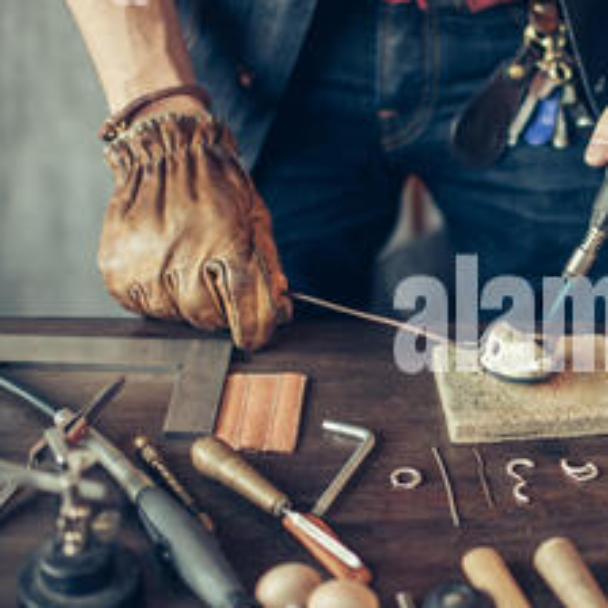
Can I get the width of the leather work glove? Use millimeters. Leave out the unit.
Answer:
101
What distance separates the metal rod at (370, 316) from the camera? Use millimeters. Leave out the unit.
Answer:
1091
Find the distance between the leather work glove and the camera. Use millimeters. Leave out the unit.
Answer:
1024
